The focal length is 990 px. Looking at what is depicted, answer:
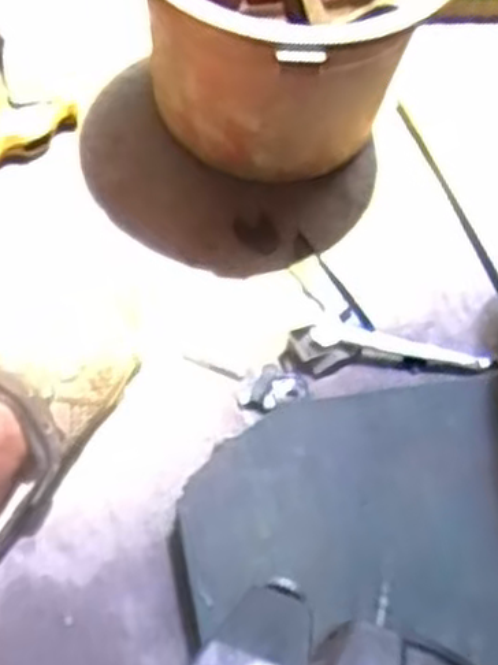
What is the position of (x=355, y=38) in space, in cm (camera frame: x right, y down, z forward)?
(7.4, -20.6, 69.0)

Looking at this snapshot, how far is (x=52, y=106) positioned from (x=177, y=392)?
28.6 centimetres

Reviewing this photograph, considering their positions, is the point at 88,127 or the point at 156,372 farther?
the point at 88,127

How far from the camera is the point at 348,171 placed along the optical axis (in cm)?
87.7

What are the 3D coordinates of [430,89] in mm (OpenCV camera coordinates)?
(173, -233, 948)

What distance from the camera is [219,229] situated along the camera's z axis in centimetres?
85.5

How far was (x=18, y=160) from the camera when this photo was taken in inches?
34.27

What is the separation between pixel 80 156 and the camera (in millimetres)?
873

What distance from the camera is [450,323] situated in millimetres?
830

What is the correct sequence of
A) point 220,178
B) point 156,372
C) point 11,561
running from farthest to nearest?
point 220,178 → point 156,372 → point 11,561

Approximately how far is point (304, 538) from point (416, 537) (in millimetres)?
77

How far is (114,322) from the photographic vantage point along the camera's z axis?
0.79 meters

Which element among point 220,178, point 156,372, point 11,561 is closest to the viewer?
point 11,561

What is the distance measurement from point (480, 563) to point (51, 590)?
29.5 centimetres

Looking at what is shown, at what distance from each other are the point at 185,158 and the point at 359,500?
339 millimetres

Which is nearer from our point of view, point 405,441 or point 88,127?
point 405,441

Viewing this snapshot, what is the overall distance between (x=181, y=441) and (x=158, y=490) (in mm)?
41

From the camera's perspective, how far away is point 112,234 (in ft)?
2.78

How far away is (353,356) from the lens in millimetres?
796

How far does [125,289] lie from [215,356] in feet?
0.32

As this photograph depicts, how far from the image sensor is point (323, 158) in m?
0.84

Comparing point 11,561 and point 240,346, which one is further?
point 240,346

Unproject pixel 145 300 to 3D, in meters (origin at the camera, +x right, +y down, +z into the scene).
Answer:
(-0.084, -0.027, 0.806)
